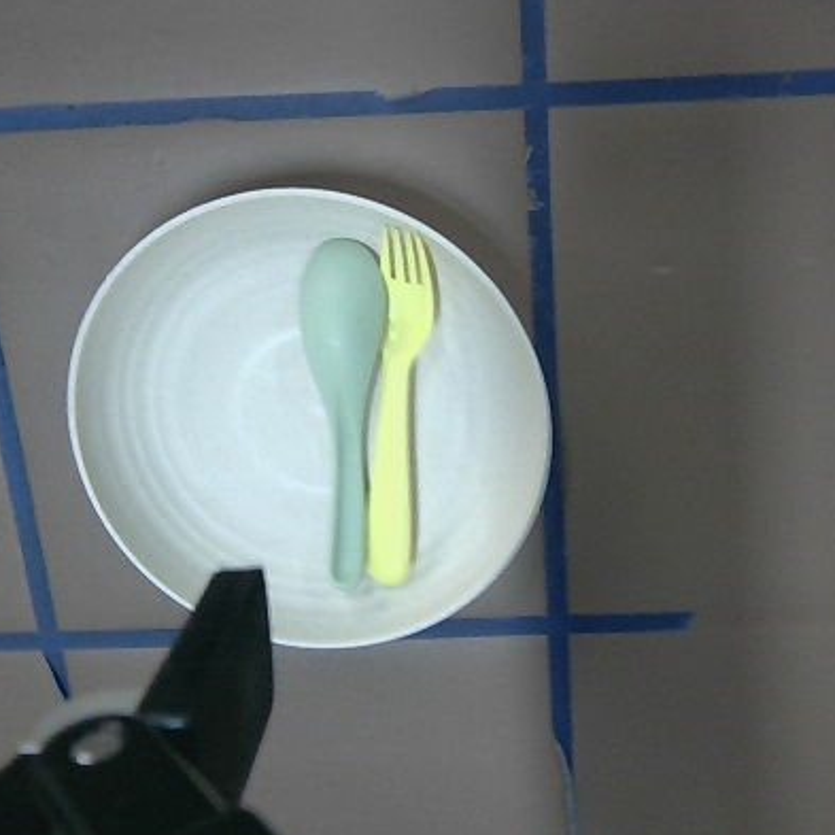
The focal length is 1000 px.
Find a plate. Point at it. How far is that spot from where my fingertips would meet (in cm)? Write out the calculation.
Where the fingertips would meet: pixel (565, 586), depth ≈ 15.9 cm
Plate: pixel (200, 434), depth ≈ 44.0 cm
Forward = object depth − fingertip depth = 44.0 − 15.9 = 28.1 cm
Right of the fingertips ≈ -14.1 cm
Down from the fingertips ≈ 0.1 cm
Total distance = √(forward² + right² + down²) = √(28.1² + (-14.1)² + 0.1²) = 31.4 cm
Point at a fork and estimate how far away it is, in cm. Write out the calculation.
Position in the image: (406, 268)
Edges: (392, 585), (410, 233)
Apparent span = √((410 − 392)² + (585 − 233)²) = 352 px
Actual span ≈ 15.8 cm
Distance from the camera = focal length × actual span / apparent span = 1000 × 15.8 / 352 = 44.9 cm
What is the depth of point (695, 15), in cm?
38.9
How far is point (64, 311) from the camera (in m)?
0.426
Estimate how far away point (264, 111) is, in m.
0.401
